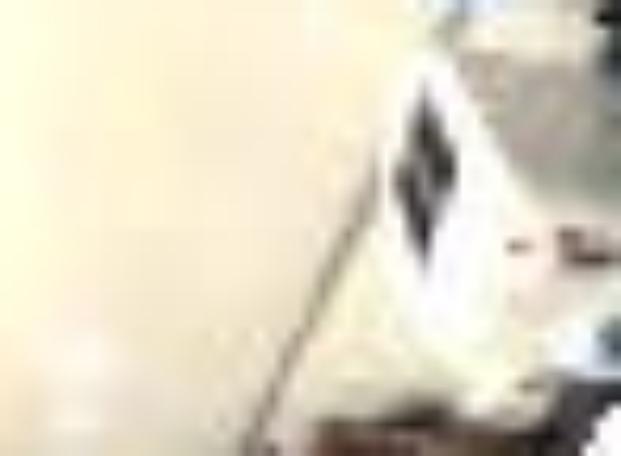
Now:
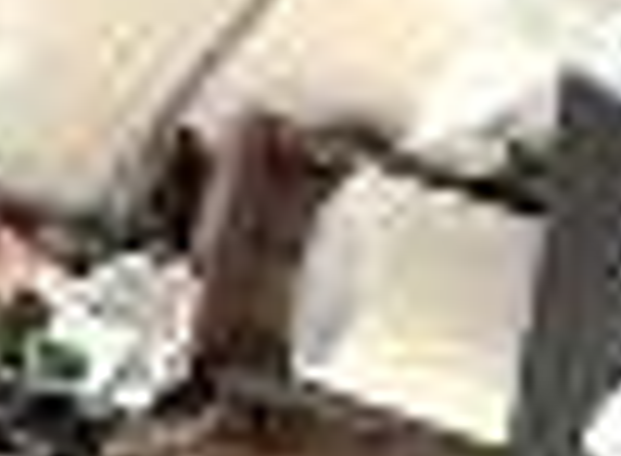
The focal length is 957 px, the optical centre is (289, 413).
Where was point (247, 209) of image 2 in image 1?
out of view
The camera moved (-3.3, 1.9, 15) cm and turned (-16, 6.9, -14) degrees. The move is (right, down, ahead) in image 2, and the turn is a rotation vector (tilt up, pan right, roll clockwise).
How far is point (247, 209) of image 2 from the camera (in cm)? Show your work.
Same point in image 1: out of view, so can't triangulate
Depth by eye: about 133.9 cm
